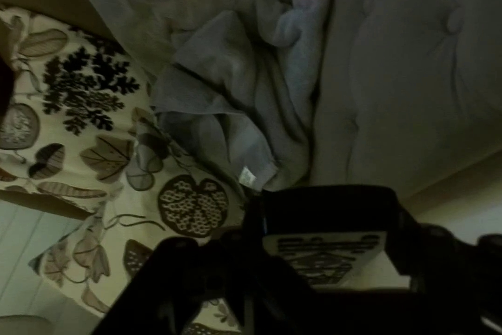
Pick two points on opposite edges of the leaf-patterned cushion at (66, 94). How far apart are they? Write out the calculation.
True size ≈ 31.4 cm
Endpoints: (45, 193), (81, 30)
Size in the image = √((81 − 45)² + (193 − 30)²) = 167 px
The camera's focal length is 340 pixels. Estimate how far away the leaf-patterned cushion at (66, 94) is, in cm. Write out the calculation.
Distance = focal length × true size ÷ size in the image = 340 × 31.4 ÷ 167 = 63.9 cm
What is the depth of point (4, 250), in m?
1.247
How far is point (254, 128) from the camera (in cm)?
51.2
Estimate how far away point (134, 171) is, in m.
0.530
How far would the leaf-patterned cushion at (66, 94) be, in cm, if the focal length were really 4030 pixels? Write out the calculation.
Distance = focal length × true size ÷ size in the image = 4030 × 31.4 ÷ 167 = 757.7 cm
